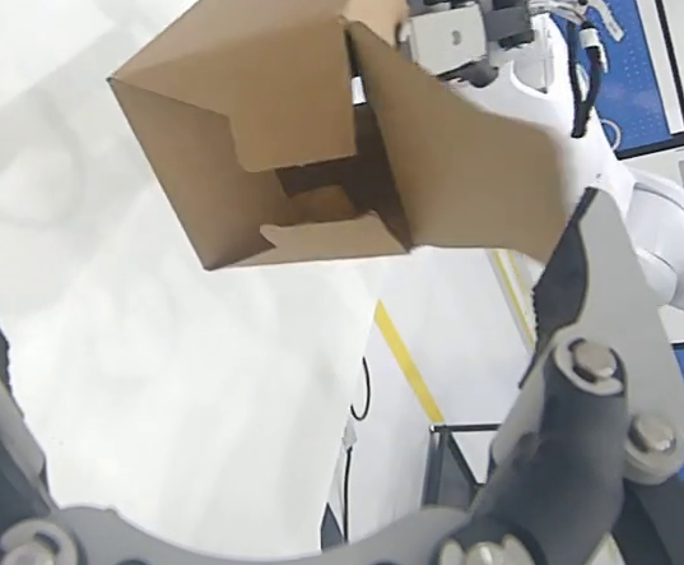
farthest of point <89, 246> and point <526, 457> ... Point <89, 246>
farthest of point <620, 495> and point <119, 462> ... Point <119, 462>
farthest of point <497, 347> and point <222, 328> ... Point <497, 347>
point <185, 505> depth from viewpoint ... 0.38 m
Euclidean distance point <620, 495> to point <526, 457> ... 0.01 m
